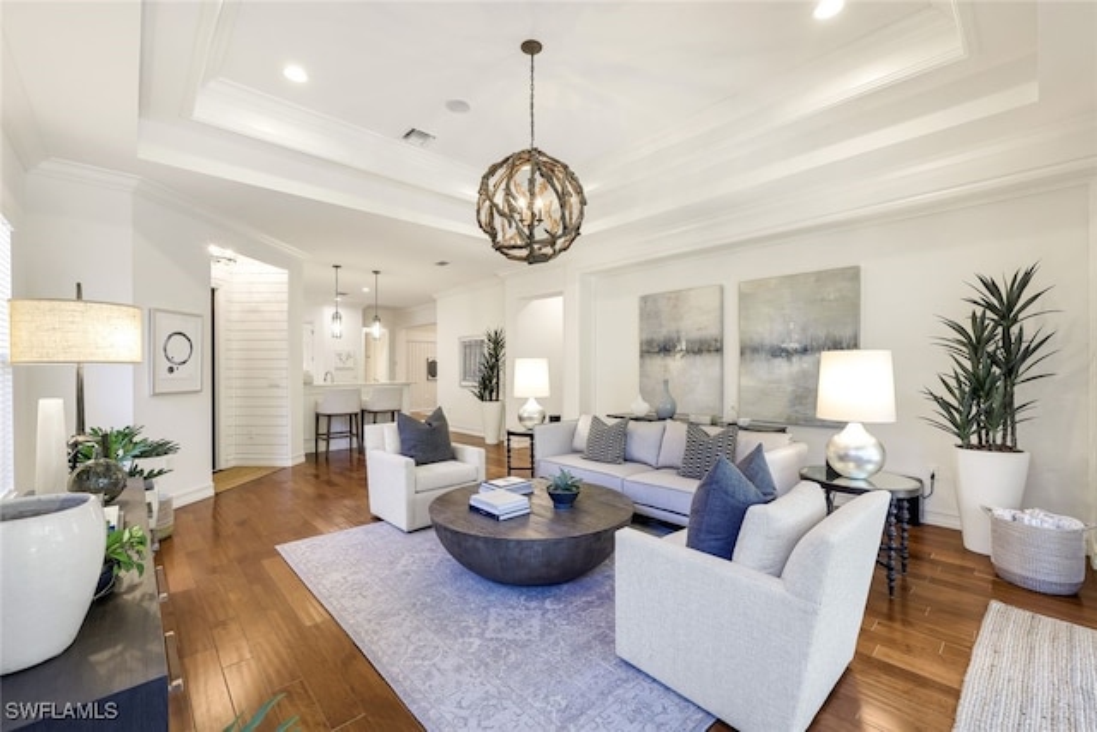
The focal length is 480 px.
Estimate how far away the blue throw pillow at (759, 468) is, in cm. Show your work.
Endpoints: (743, 457), (776, 496)
Actual span ≈ 23.9 cm
Span in pixels = √((776 − 743)² + (496 − 457)²) = 51 px
Distance from the camera = focal length × actual span ÷ span in pixels = 480 × 23.9 ÷ 51 = 224.9 cm
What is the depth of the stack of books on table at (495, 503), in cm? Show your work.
Endpoints: (468, 505), (530, 505)
Actual span ≈ 37.5 cm
Span in pixels = 530 − 468 = 62 px
Distance from the camera = focal length × actual span ÷ span in pixels = 480 × 37.5 ÷ 62 = 290.3 cm
